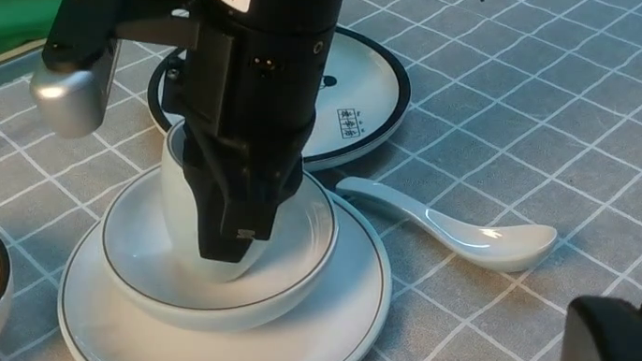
[request] Taking the point at (267, 47) as the reference, how far behind it is the point at (384, 226) in depth?
[reply] 17.8 cm.
[request] Estimate the distance that separates the cup located at (179, 191) and the point at (57, 321).
[reply] 11.4 cm.
[request] Which would the camera see as farther away: the point at (449, 40) or the cup located at (179, 191)?
[reply] The point at (449, 40).
[request] I'd like to know which is nearer the camera: the point at (57, 321) or the point at (406, 11).
[reply] The point at (57, 321).
[request] In this picture, how far from the camera is the point at (640, 159)?
[reply] 58.5 cm.
[request] For this image, determine the depth of the point at (536, 307).
[reply] 48.1 cm.
